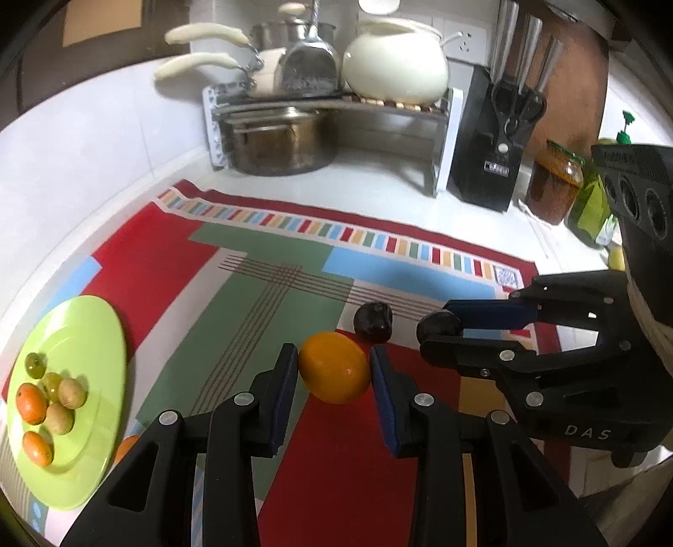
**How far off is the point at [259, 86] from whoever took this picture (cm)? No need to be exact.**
around 30 cm

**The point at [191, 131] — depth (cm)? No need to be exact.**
around 34 cm

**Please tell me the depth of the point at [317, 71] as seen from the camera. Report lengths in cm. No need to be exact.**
around 27 cm

